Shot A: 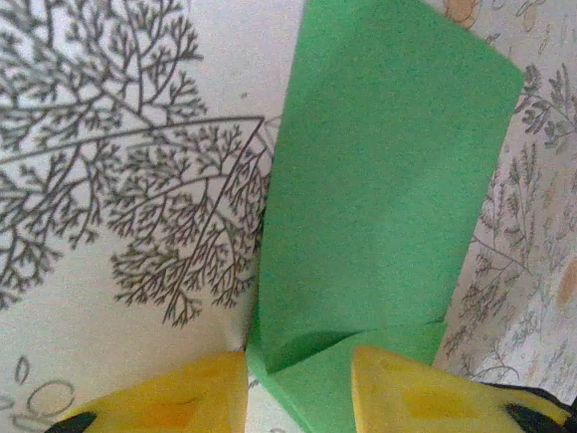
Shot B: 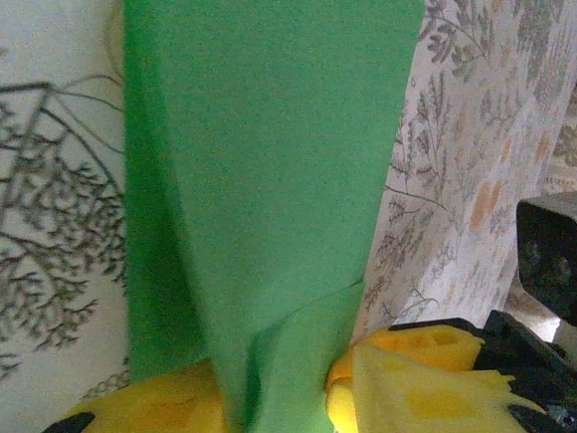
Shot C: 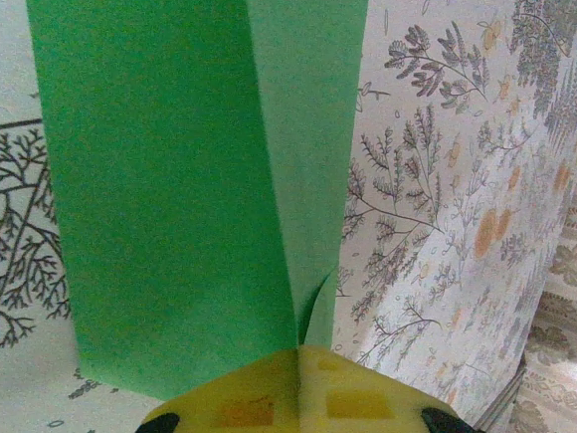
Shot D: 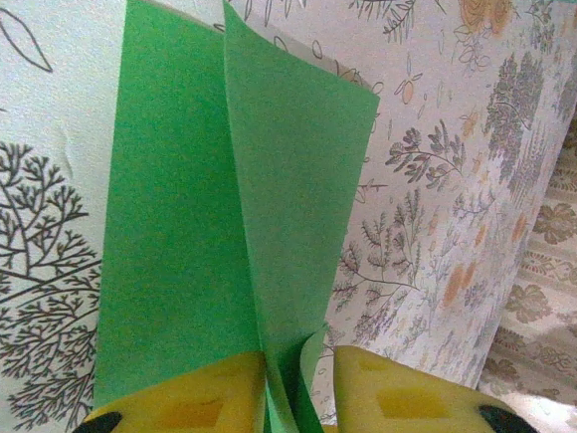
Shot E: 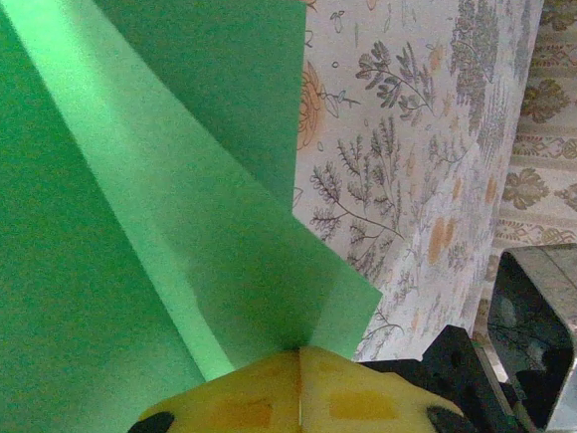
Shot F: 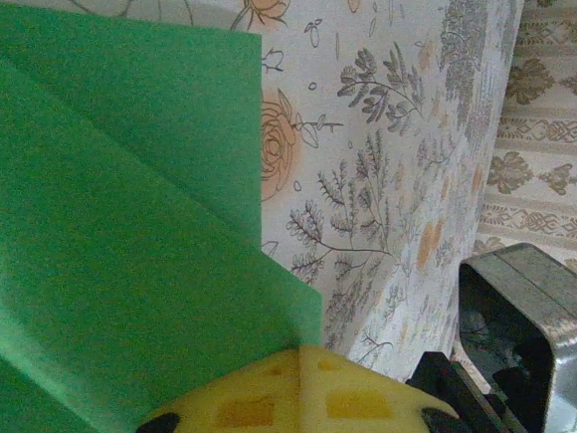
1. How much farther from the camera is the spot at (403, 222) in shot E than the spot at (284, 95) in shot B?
145 millimeters
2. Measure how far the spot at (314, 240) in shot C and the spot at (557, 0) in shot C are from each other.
approx. 271 millimeters
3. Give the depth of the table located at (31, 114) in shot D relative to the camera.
approx. 68 millimeters
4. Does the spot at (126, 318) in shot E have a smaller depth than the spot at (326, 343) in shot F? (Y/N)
Y
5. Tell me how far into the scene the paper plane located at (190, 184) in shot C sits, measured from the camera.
approx. 93 millimeters
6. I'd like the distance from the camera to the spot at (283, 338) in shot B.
approx. 120 millimeters
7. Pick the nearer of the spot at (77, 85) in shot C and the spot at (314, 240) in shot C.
the spot at (77, 85) in shot C
